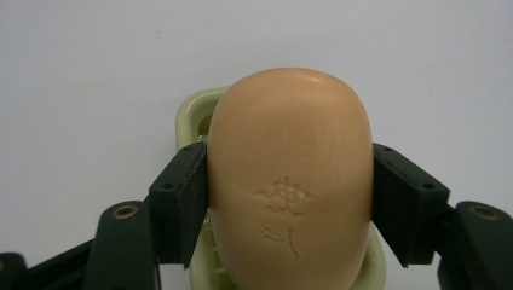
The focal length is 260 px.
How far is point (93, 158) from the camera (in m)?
0.167
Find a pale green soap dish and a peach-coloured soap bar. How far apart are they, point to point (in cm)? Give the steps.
Pale green soap dish: at (207, 273), depth: about 11.2 cm
Peach-coloured soap bar: at (289, 152), depth: about 7.6 cm
Difference in the image plane: about 6.1 cm
Depth difference = 11.2 - 7.6 = 3.6 cm
Total distance = sqrt(difference in the image plane^2 + depth difference^2) = sqrt(6.1^2 + 3.6^2) = 7.1 cm
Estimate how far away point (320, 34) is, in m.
0.213
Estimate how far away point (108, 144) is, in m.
0.171
